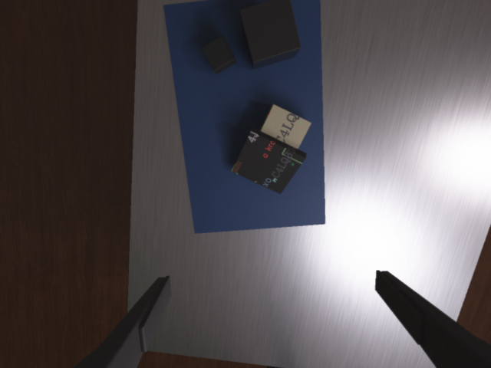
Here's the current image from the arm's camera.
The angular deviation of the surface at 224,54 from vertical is 90°.
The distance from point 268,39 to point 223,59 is 62 mm.
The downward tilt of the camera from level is 76°.
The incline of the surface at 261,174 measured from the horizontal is 27°.
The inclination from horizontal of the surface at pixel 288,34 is 0°.
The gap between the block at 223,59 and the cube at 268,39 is 18 mm.
